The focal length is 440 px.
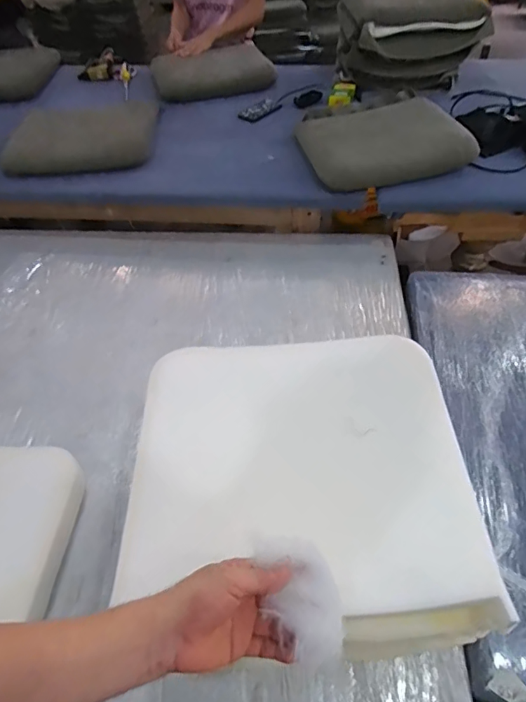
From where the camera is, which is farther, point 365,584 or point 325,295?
point 325,295

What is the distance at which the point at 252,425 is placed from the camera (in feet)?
2.213

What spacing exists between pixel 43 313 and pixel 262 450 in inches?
32.01

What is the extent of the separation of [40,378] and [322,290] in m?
0.721

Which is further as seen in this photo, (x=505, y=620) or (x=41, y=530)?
(x=41, y=530)

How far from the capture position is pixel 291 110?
1.530 m

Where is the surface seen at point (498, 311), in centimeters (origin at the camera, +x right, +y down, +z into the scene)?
(56.5, -9.4, 106.6)

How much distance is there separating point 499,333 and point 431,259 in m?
0.946

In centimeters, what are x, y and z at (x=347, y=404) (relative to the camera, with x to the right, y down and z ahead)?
(12.5, 7.8, 65.5)

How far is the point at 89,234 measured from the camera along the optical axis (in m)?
1.393

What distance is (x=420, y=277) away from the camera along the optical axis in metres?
1.163

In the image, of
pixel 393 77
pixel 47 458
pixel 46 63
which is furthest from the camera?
pixel 46 63

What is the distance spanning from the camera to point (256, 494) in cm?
62.9

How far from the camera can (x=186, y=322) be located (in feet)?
3.648

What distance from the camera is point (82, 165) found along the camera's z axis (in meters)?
1.314

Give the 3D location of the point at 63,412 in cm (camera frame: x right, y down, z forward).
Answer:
(-43.8, 13.4, 97.5)

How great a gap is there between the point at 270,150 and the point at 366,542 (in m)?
1.181

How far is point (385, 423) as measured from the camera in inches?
24.64

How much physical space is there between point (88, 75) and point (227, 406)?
1701 mm

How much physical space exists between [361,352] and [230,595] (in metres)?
0.405

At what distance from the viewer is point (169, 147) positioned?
4.693 feet

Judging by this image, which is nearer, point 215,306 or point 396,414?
point 396,414

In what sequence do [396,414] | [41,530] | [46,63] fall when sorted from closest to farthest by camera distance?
[396,414]
[41,530]
[46,63]
